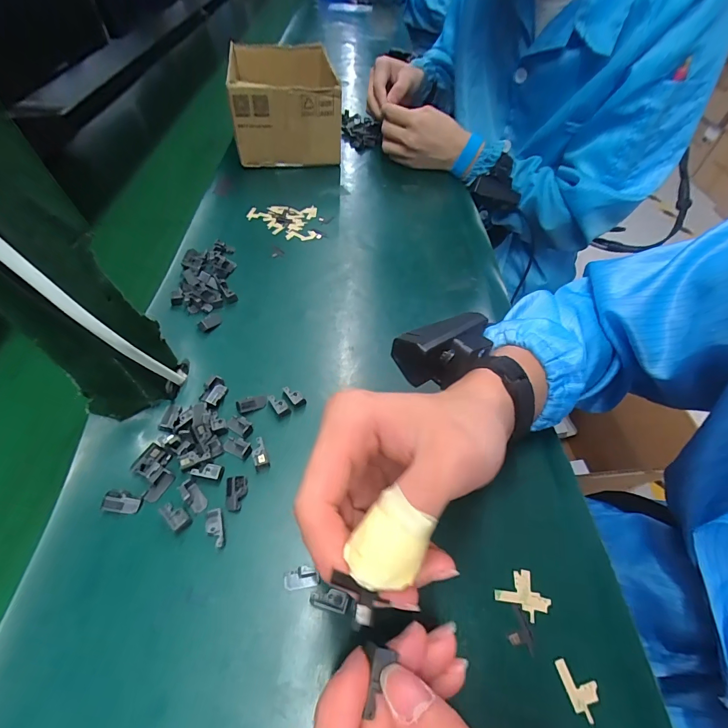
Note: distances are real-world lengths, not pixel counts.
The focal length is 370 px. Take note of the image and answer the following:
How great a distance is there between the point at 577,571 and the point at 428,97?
2.357ft

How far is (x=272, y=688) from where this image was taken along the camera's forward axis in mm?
196

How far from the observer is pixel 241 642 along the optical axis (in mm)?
208

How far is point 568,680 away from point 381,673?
134 millimetres

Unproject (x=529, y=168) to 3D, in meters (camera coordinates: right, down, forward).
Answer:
(0.234, -0.277, 0.526)

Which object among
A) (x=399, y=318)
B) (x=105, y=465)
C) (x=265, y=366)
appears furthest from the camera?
(x=399, y=318)

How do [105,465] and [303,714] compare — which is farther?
[105,465]

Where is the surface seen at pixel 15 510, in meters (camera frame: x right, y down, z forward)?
(-0.240, 0.101, 0.256)

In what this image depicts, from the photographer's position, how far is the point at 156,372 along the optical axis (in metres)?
0.277

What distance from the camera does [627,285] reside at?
291mm

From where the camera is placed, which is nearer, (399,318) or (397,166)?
(399,318)

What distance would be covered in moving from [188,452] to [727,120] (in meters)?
2.330

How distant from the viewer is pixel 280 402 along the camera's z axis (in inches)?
11.75

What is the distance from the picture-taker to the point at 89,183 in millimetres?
808

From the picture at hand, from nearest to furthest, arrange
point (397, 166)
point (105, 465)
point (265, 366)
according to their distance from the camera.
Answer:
point (105, 465)
point (265, 366)
point (397, 166)

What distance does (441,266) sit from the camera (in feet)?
1.401

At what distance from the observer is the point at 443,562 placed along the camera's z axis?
17.0 centimetres

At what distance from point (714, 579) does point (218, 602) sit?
295 mm

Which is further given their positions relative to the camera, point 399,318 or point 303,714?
point 399,318

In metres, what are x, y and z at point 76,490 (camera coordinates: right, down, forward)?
(-0.190, 0.083, 0.245)

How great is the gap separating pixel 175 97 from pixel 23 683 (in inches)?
65.09

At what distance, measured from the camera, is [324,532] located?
0.147 meters

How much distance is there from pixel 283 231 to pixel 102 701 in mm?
430
